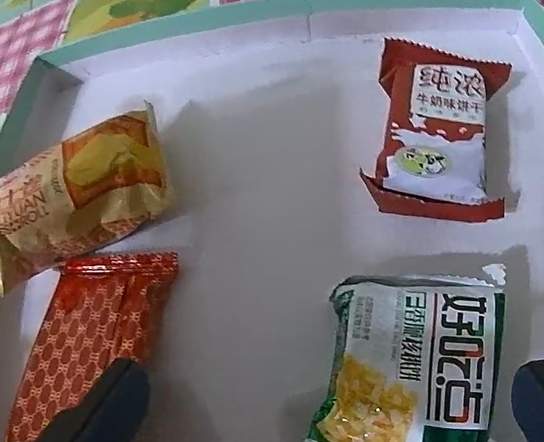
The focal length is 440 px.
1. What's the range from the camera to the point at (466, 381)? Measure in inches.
4.5 inches.
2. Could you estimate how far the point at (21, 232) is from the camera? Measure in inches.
6.4 inches.
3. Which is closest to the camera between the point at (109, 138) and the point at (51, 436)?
The point at (51, 436).
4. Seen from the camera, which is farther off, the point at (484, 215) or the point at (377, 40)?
The point at (377, 40).
